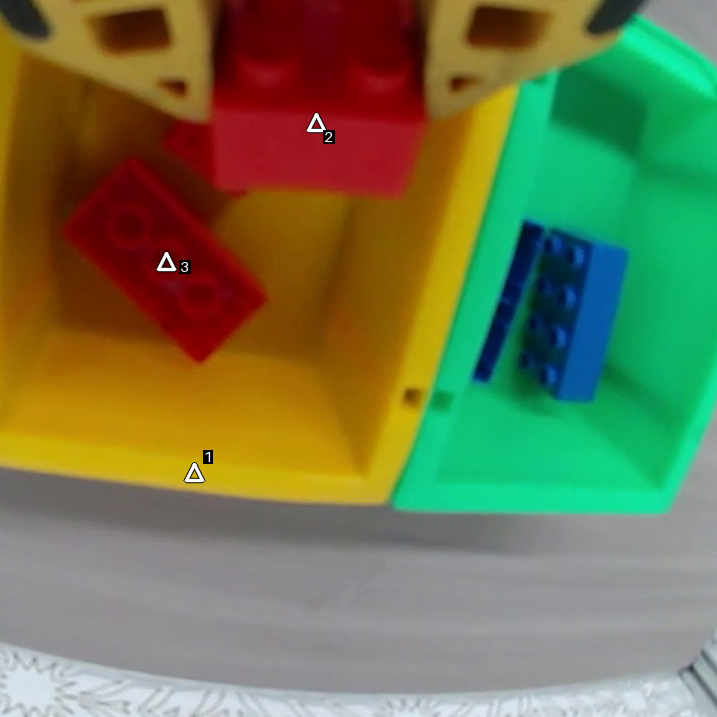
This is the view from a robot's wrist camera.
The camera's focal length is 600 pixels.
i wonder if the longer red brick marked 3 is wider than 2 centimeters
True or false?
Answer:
True.
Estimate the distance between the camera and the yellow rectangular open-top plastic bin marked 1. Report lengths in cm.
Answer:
15.3 centimeters.
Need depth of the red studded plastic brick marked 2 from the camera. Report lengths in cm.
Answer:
7.5 centimeters.
